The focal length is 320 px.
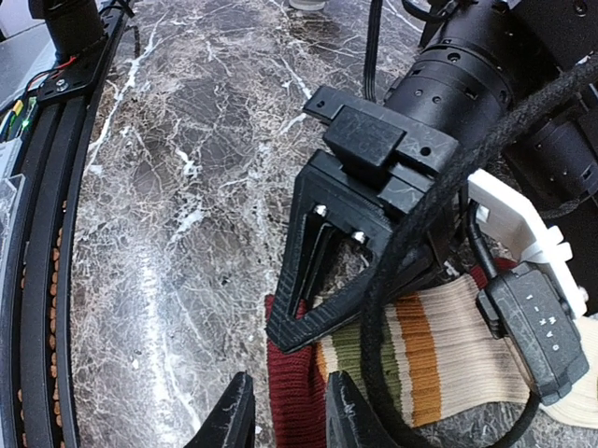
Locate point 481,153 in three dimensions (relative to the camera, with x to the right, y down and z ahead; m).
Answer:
(0.056, -0.021, 0.080)

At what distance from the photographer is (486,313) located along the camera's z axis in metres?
0.099

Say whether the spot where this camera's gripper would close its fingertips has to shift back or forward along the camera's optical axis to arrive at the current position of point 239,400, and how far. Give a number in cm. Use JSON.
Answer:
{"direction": "back", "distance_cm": 1.9}

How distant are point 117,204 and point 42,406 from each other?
0.449 feet

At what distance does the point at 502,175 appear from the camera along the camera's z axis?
0.749ft

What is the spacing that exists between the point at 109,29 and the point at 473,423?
520 mm

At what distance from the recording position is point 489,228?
0.122 metres

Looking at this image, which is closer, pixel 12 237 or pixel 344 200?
pixel 344 200

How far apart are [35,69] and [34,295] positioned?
0.317m

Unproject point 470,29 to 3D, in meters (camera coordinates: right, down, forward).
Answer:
(0.085, -0.092, 0.115)

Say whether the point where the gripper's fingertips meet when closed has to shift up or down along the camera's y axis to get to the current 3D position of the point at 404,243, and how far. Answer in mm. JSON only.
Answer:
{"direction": "up", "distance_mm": 47}

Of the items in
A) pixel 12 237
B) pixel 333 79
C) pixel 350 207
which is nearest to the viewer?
pixel 350 207

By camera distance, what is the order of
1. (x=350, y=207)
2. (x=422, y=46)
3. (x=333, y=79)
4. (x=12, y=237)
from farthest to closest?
(x=422, y=46), (x=333, y=79), (x=12, y=237), (x=350, y=207)

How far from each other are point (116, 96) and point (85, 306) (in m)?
0.197

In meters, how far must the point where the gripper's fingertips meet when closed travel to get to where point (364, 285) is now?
0.046

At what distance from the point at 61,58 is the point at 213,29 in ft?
0.604

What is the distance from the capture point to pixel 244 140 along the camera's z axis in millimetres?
226

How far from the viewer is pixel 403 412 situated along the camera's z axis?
134 millimetres

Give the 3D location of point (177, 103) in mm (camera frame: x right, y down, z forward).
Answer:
(-94, -102, 246)

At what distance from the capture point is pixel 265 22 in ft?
1.092

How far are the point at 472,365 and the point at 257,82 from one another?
0.883 feet

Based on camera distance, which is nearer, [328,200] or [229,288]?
[328,200]

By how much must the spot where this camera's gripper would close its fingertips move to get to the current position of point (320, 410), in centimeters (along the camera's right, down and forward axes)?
(1.3, 3.3, 3.6)

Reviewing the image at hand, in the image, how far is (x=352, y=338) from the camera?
15.2cm

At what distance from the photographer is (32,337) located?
14.1 centimetres

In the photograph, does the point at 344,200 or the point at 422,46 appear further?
the point at 422,46

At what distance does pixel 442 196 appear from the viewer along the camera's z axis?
84 millimetres
